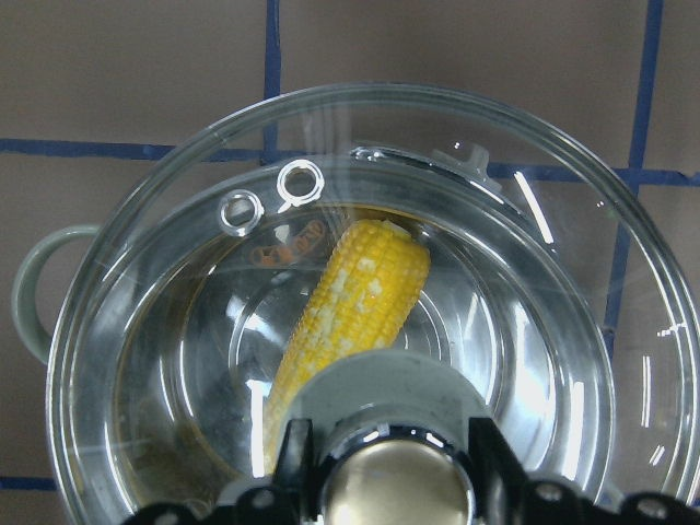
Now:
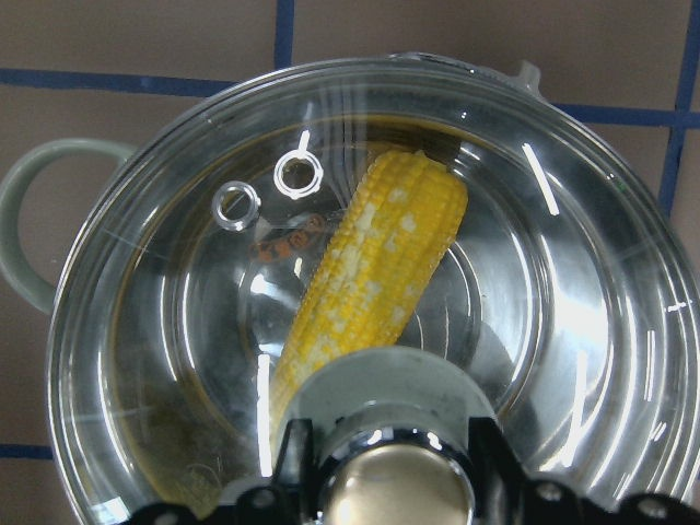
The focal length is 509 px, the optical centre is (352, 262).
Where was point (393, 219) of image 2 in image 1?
[361, 284]
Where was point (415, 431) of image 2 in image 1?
moved
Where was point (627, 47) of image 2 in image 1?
[582, 114]
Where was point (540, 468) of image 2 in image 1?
hidden
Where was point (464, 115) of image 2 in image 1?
[416, 202]
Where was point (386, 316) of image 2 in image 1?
hidden
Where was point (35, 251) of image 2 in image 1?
[46, 301]
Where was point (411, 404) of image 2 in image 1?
moved
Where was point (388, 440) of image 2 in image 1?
moved
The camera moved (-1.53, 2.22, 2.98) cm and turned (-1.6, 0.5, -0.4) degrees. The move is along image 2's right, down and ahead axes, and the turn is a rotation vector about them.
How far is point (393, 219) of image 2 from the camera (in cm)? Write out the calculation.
Same point in image 1: (361, 284)
Lens distortion: small
Without the rotation = (361, 284) rotated by (1.6, -0.5, 0.4) degrees = (356, 270)
Disparity in y = 270 − 219 = 51 px
Pixels from centre = 270 − 262 = 8 px
Depth = (focal length × move down − pixels from centre × move ahead) ÷ disparity = (509 × 2.22 − 8 × 2.98) ÷ 51 = (1129.98 − 23.84) ÷ 51 = 1106.14 ÷ 51 = 21.7 cm
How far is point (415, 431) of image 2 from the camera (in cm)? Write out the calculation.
Same point in image 1: it moved, so can't triangulate
Depth by eye ≈ 13.3 cm
